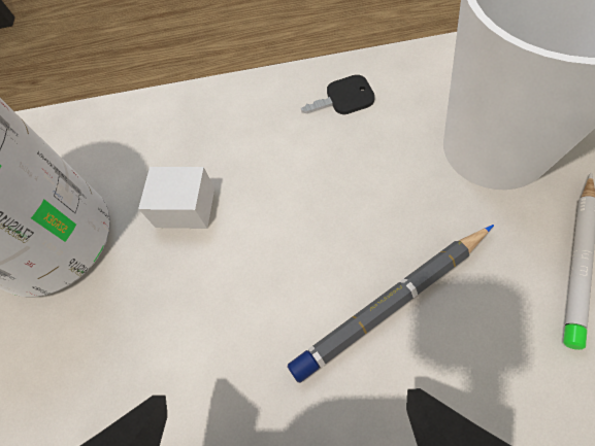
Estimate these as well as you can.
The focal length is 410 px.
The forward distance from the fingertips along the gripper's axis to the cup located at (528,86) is 2.7 cm.
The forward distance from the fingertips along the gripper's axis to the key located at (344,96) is 14.5 cm.
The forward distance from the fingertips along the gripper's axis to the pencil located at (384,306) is 4.6 cm.
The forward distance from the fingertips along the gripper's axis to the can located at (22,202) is 4.4 cm.
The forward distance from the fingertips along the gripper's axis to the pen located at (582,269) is 4.7 cm.
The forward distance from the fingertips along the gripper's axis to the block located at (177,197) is 8.8 cm.
